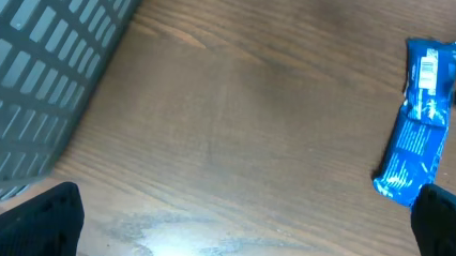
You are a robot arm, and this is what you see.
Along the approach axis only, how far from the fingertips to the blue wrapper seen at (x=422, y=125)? About 24.5 cm, forward only.
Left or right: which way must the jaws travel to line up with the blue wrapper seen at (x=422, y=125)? My answer: right.
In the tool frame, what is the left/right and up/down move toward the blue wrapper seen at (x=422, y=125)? Go 19.2 cm right and 13.8 cm down.
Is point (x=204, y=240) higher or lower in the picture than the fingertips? In the picture, point (x=204, y=240) appears lower than the fingertips.
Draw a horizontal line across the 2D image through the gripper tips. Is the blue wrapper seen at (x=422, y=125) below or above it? The blue wrapper seen at (x=422, y=125) appears above the gripper tips in the 2D image.
